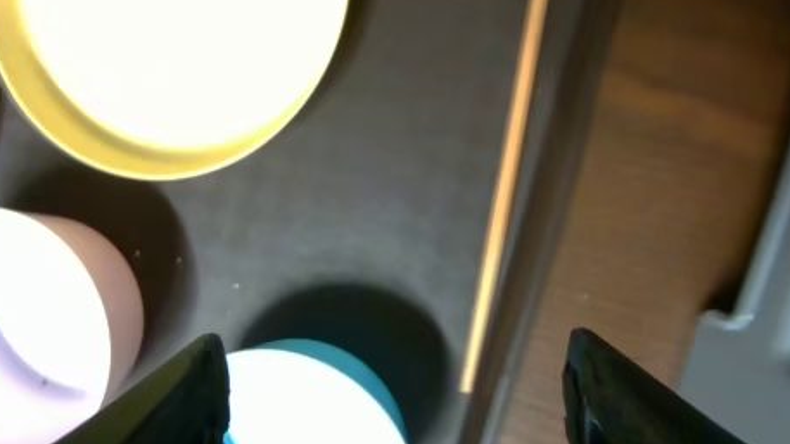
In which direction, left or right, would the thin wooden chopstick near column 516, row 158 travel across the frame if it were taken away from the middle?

right

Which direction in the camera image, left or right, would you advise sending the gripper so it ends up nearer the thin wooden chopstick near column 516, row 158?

right

